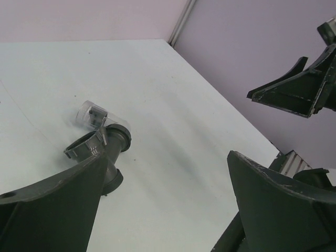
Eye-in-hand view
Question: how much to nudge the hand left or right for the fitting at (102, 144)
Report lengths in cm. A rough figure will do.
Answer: Close to 12 centimetres to the left.

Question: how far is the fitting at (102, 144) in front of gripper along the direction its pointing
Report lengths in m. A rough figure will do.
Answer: The fitting at (102, 144) is 0.13 metres ahead.

